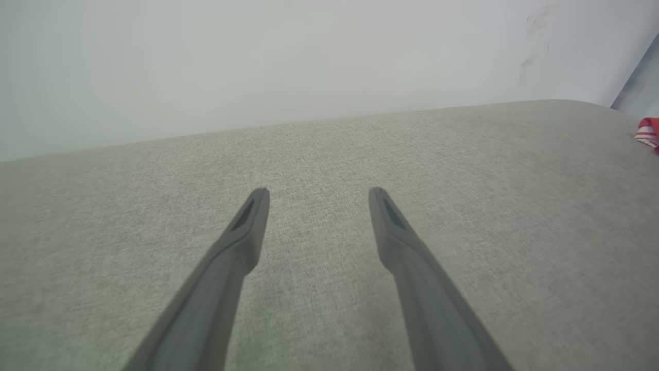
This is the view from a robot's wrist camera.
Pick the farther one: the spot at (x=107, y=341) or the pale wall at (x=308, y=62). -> Depth comparison of the spot at (x=107, y=341) and the pale wall at (x=308, y=62): the farther is the pale wall at (x=308, y=62).
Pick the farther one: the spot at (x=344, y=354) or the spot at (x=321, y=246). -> Depth comparison of the spot at (x=344, y=354) and the spot at (x=321, y=246): the farther is the spot at (x=321, y=246).
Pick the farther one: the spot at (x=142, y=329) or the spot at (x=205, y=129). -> Depth comparison of the spot at (x=142, y=329) and the spot at (x=205, y=129): the farther is the spot at (x=205, y=129).
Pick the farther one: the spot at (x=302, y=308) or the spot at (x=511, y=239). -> Depth comparison of the spot at (x=302, y=308) and the spot at (x=511, y=239): the farther is the spot at (x=511, y=239).
